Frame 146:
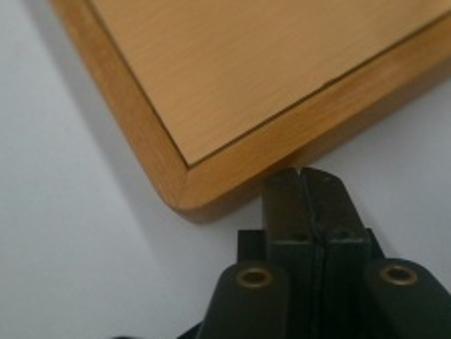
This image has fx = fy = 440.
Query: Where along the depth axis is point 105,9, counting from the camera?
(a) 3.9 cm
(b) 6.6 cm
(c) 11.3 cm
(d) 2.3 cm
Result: c
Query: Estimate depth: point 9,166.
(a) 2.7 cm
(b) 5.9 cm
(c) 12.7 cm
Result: c
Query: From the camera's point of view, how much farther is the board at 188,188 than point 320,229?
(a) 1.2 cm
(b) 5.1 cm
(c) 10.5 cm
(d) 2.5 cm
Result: d
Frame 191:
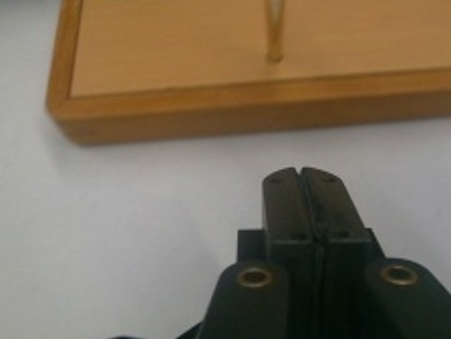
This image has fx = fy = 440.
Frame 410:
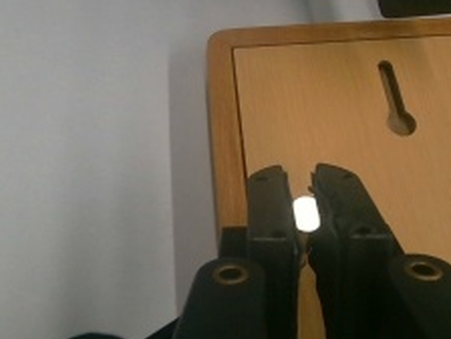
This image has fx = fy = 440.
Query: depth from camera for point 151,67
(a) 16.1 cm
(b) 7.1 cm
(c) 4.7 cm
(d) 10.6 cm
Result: a
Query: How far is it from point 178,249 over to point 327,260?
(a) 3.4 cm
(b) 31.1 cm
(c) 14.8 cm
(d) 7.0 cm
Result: d
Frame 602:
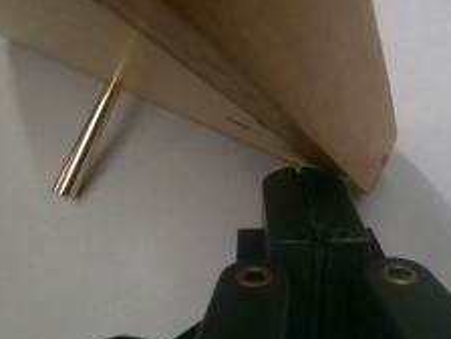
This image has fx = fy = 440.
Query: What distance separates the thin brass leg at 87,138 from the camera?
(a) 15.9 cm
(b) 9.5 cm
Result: a
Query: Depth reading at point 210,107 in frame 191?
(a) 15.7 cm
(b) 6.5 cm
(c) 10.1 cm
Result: a
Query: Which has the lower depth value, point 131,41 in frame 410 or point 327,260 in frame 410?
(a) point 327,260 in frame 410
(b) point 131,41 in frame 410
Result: a
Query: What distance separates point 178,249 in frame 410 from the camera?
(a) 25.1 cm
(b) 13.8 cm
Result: b
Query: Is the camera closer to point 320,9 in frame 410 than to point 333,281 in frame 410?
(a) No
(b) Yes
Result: a
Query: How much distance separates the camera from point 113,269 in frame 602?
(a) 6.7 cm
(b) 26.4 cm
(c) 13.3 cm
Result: c
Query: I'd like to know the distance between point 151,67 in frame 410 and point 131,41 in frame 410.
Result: 1.2 cm.
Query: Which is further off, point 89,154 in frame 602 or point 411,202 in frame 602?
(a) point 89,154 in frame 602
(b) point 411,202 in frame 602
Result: a
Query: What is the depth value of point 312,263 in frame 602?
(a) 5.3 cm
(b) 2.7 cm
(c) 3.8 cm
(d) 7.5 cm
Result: d
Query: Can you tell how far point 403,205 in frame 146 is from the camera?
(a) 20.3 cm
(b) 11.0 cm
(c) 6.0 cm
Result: b
